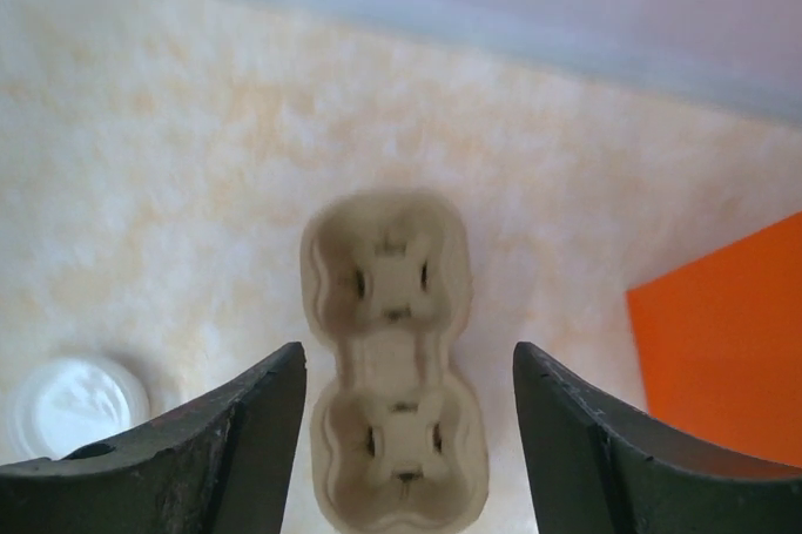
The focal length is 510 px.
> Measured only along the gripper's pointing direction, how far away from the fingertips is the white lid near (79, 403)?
It's 9.2 cm.
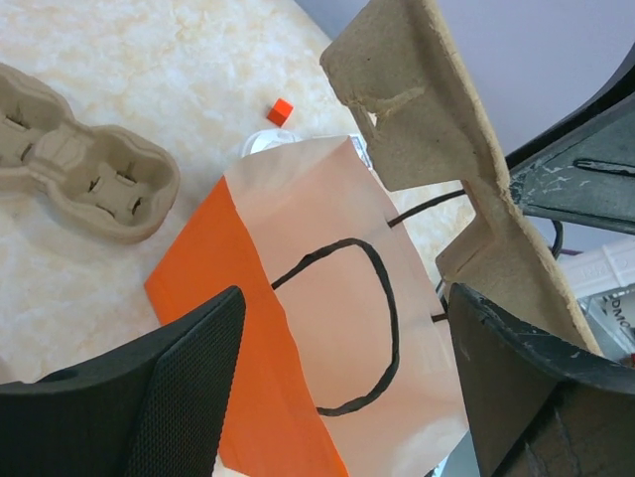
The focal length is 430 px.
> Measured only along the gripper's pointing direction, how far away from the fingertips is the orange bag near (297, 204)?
It's 13.6 cm.
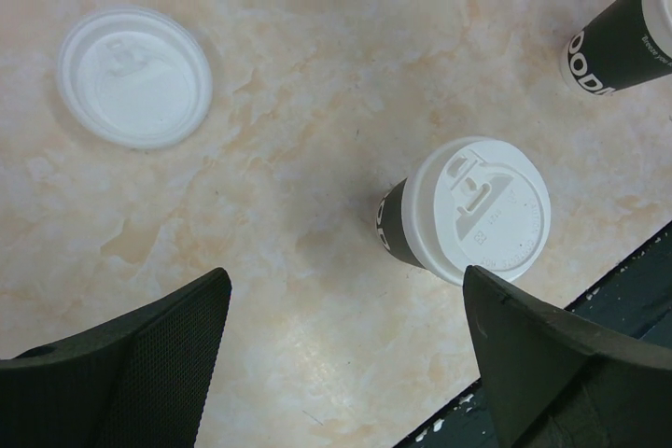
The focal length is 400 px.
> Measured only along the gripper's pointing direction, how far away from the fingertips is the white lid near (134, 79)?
It's 17.2 cm.
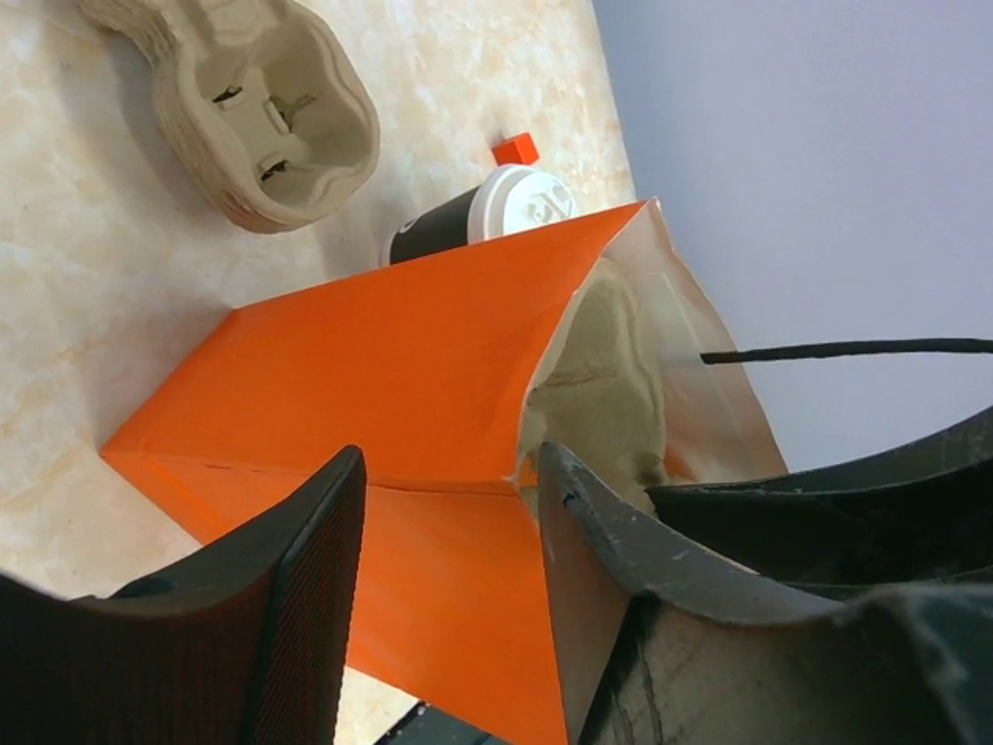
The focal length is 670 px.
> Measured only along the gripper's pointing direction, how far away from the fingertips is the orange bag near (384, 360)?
It's 6.4 cm.
